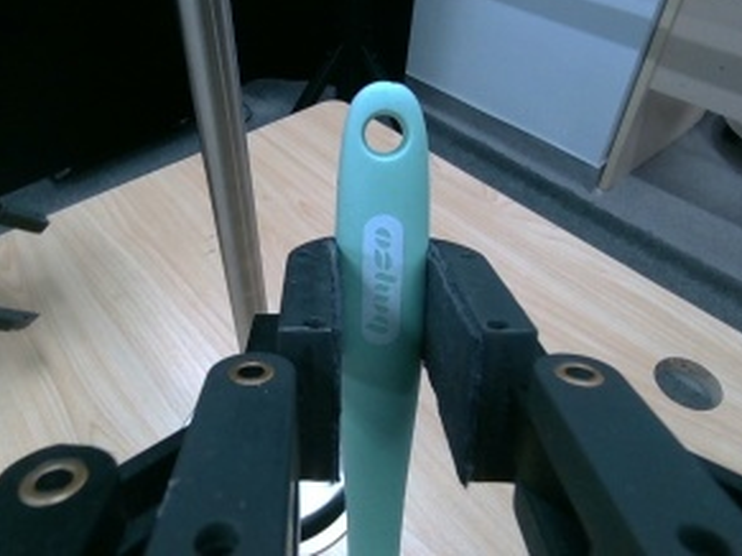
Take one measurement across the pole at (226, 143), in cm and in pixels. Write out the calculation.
True size: about 1.6 cm
Edges: (202, 147), (245, 141)
Apparent size = sqrt((245 - 202)^2 + (147 - 141)^2) = 43 px
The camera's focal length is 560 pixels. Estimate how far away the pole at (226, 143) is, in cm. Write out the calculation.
Depth = focal length * true size / apparent size = 560 * 1.6 / 43 = 20.8 cm
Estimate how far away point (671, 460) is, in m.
0.06
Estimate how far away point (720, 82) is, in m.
1.23
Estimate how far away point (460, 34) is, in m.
1.69
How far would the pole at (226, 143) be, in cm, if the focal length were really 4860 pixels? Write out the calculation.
Depth = focal length * true size / apparent size = 4860 * 1.6 / 43 = 180.8 cm
